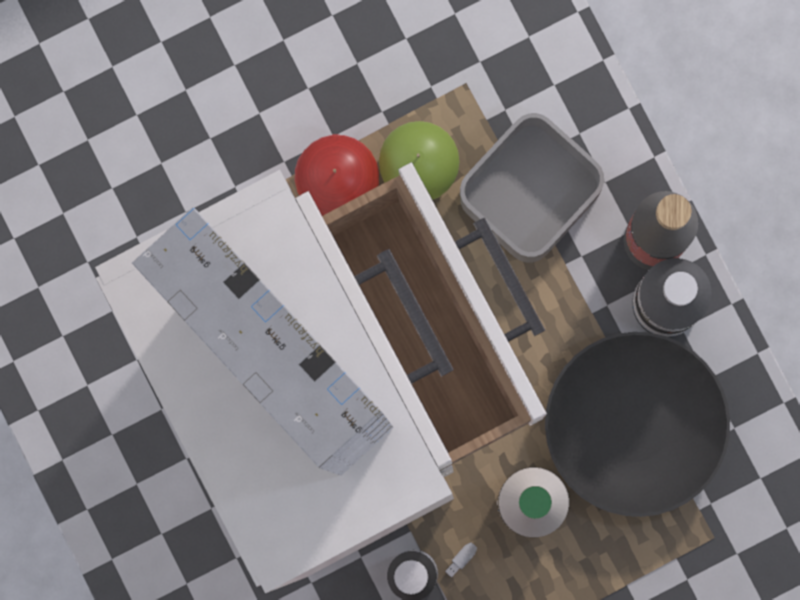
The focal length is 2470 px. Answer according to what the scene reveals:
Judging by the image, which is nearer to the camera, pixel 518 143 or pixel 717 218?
pixel 518 143

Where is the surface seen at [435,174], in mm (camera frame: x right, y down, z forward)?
(34, -120, 2364)

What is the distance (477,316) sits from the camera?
6.663ft

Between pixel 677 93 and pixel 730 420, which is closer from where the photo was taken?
pixel 730 420

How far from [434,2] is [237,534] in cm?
76.3

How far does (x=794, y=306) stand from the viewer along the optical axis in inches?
129.35

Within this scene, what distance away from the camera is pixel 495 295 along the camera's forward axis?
7.937ft

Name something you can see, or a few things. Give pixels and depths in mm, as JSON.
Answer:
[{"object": "bowl", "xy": [637, 424], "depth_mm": 2401}]

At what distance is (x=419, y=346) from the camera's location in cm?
213.8

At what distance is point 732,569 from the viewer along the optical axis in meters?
2.392

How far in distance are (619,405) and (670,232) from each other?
242mm

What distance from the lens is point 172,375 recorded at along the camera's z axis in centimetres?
188.3

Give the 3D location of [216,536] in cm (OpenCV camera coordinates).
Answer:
(-17.9, 23.1, 240.7)

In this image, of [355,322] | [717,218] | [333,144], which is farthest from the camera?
[717,218]

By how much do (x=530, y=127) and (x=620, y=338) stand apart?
230 millimetres

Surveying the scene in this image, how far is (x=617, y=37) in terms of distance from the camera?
3323 millimetres

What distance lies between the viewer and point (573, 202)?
242.2 cm

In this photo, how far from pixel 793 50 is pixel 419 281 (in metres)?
1.319
